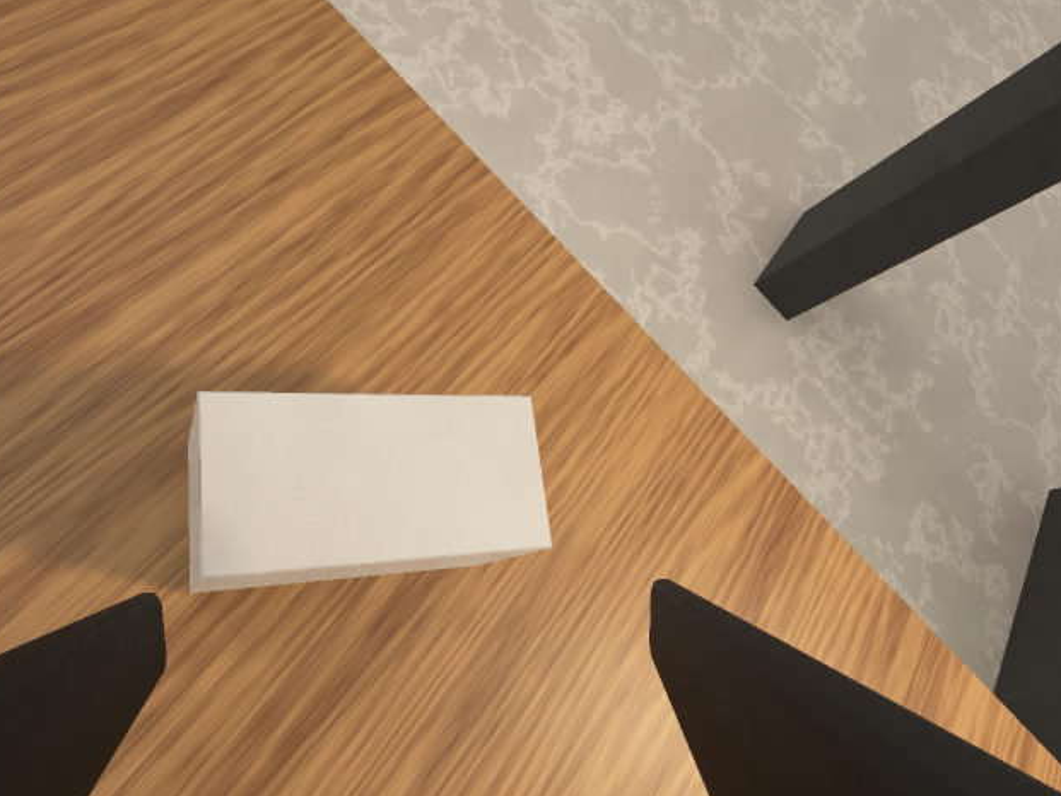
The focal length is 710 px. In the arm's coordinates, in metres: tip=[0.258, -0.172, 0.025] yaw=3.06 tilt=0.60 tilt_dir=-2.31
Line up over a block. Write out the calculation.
Block: at (359, 485)
Where the gripper would land if lowered vertically: (308, 631)
Offset right in the picture ≈ 0.001 m
Offset up in the picture ≈ 0.034 m
Picture right, in the arm's axes = (cos(yaw), sin(yaw)) = (cos(3.06), sin(3.06)) = (-0.997, 0.082)
Picture up, in the arm's axes = (-sin(yaw), cos(yaw)) = (-0.082, -0.997)
Move = offset right * picture right + offset up * picture up = 0.001 * (-0.997, 0.082) + 0.034 * (-0.082, -0.997) = (-0.004, -0.034) m
New position = tip + move = (0.258, -0.172) + (-0.004, -0.034) = (0.254, -0.206) m
Distance to move = sqrt((-0.004)^2 + (-0.034)^2) = 0.034 m
Lined up before moving (within 0.02 m)? 0.034 >= 0.02, so no
